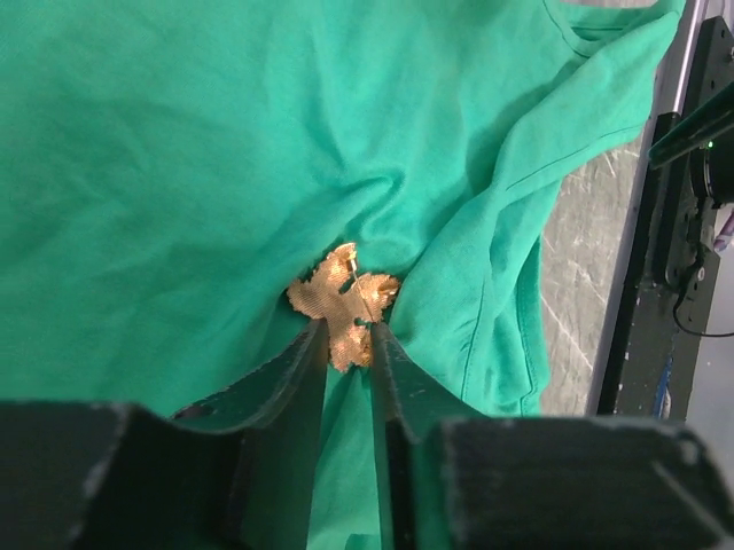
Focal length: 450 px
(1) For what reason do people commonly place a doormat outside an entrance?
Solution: People commonly use a doormat so that visitors can wipe dirt and moisture from their shoes before entering.
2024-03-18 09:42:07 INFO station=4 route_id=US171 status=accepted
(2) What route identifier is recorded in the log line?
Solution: The recorded route identifier is US171.
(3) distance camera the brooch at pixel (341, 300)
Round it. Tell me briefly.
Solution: The camera is separated from the brooch at pixel (341, 300) by 16 centimetres.
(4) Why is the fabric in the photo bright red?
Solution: The fabric is not red; it is green with a slight teal tone.
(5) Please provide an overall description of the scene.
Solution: A crumpled green cloth is spread over a grey, marked surface, with a copper-coloured, leaf-shaped metallic ornament resting on it. Dark gripper jaws extend from the bottom edge towards the ornament. Black equipment with a thin cable is visible along the right side.
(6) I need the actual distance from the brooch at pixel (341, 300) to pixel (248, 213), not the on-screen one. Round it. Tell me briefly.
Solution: The distance separating the brooch at pixel (341, 300) and pixel (248, 213) is roughly 4 centimetres.
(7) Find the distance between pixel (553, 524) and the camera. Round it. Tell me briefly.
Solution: Pixel (553, 524) lies at roughly 3 centimetres from the camera.
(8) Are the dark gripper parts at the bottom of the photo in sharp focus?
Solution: No, the dark gripper parts at the bottom appear somewhat blurred.
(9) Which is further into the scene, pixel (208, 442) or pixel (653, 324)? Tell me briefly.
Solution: Depth comparison of pixel (208, 442) and pixel (653, 324): the farther is pixel (653, 324).
